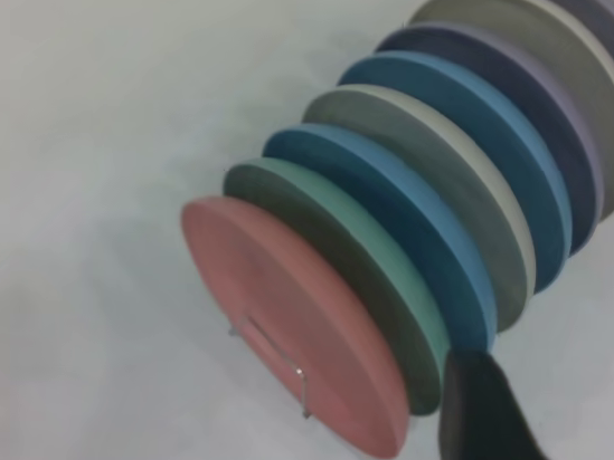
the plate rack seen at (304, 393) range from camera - 0.49 m.
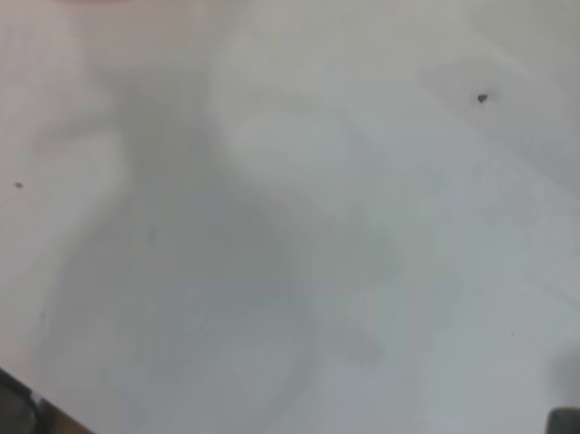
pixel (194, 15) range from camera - 0.47 m.
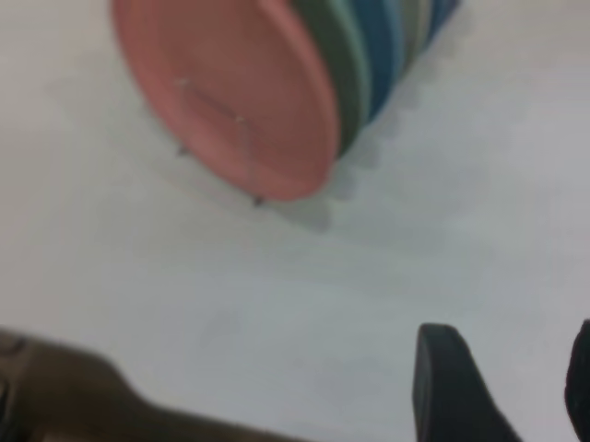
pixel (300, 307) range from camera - 0.43 m.
